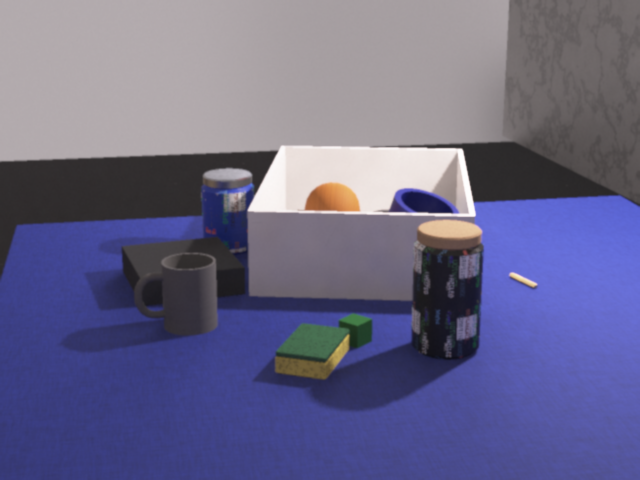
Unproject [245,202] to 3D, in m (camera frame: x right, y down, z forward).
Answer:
(-0.112, -0.056, 1.637)

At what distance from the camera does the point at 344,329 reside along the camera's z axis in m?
1.299

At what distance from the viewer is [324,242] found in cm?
145.5

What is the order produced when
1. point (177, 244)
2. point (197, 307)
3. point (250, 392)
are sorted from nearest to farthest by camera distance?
point (250, 392) < point (197, 307) < point (177, 244)

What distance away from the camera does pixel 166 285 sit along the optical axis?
1.344 meters

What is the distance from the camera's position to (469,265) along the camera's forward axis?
1245mm

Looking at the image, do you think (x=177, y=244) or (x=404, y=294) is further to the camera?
(x=177, y=244)

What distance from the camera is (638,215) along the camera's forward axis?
73.41 inches

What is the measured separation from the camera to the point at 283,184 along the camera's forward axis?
5.949ft

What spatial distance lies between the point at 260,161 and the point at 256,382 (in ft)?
15.642

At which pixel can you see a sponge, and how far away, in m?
(312, 351), 1.236 m

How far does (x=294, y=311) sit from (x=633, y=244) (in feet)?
1.964

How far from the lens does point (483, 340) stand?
52.63 inches

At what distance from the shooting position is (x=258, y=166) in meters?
5.834

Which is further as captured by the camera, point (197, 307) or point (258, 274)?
point (258, 274)

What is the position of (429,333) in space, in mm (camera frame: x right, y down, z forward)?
(127, 109, 1272)

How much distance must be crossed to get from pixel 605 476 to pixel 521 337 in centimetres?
34.0

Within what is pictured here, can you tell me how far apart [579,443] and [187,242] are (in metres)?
0.703
